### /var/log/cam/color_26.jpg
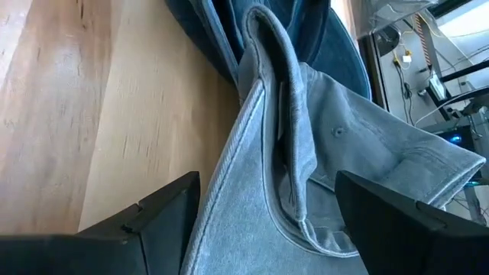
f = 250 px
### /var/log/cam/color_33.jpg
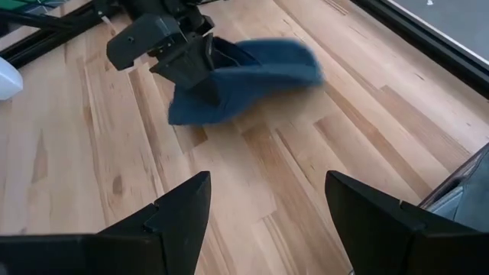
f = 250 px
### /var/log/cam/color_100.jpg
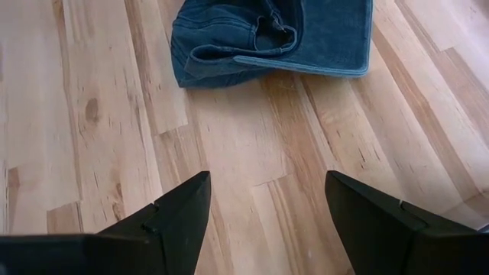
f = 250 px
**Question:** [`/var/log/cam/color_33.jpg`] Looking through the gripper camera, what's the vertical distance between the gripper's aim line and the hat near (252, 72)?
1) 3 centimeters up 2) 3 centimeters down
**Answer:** 1)

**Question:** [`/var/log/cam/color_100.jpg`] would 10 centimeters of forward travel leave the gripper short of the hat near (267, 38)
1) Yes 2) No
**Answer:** 1)

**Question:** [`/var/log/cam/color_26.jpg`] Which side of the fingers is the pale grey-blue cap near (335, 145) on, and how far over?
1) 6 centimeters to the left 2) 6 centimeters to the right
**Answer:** 2)

